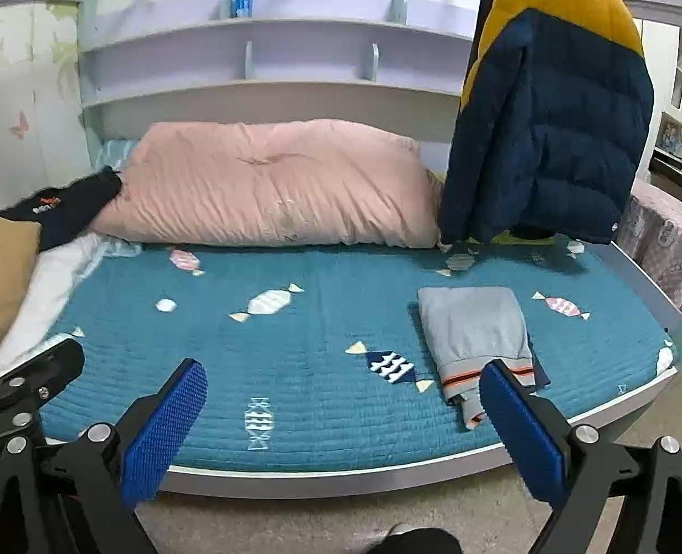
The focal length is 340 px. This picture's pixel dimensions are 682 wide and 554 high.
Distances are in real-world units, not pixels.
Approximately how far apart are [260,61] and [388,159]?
71.0 cm

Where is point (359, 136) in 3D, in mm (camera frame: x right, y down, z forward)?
(55, -424, 975)

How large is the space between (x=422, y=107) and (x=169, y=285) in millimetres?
1181

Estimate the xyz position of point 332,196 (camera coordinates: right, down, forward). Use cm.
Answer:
(-2.0, -19.7, 82.3)

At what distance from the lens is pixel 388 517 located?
0.734m

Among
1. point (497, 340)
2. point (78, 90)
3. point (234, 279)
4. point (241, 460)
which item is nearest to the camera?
point (241, 460)

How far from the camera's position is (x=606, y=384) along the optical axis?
0.559 metres

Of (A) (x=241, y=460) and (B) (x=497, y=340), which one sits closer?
(A) (x=241, y=460)

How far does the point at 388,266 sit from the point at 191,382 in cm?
80.4

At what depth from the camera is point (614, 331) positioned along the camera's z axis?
2.244 ft

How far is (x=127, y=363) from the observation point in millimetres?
558

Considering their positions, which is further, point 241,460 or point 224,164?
point 224,164

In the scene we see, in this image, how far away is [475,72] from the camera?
566mm

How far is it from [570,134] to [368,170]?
0.538 m

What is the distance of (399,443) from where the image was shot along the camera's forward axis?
1.631ft

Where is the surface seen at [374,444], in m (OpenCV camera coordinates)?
(0.052, 0.265, 0.494)

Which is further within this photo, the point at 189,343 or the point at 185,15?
the point at 185,15

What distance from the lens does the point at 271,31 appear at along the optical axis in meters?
1.038

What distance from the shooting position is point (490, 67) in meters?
0.521

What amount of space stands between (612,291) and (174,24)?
73.17 inches

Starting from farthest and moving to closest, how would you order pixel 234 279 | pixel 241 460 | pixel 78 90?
pixel 78 90 → pixel 234 279 → pixel 241 460

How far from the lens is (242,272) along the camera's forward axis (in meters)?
0.833

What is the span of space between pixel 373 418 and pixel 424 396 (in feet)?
0.333
